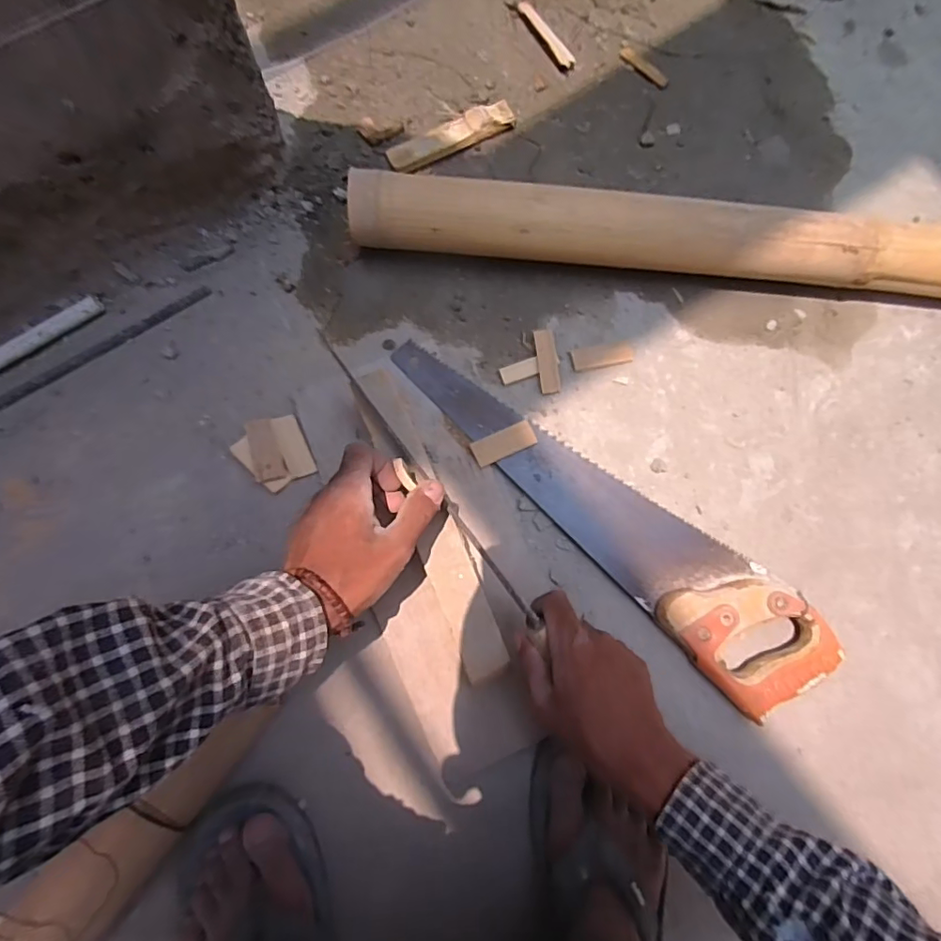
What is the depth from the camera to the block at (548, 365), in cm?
54.9
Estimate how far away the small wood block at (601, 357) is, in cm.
56.3
